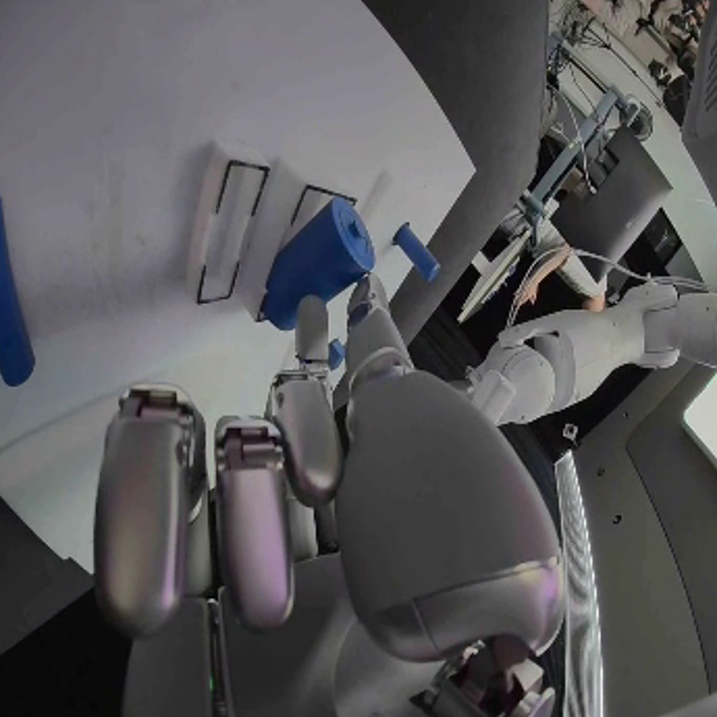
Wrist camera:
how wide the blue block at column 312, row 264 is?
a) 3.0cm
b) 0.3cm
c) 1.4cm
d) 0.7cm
a
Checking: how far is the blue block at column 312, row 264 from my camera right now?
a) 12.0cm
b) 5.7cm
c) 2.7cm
a
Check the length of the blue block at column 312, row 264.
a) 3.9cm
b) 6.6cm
b
